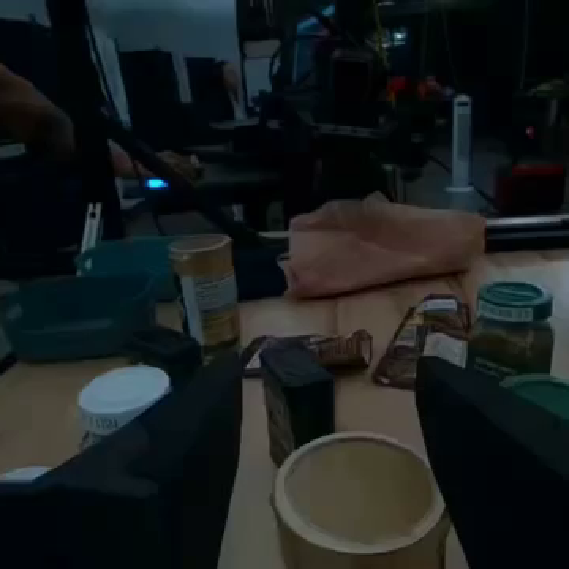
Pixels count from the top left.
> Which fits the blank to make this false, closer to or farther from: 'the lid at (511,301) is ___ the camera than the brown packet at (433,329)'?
Farther from
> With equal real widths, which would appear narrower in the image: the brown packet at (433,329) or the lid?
The brown packet
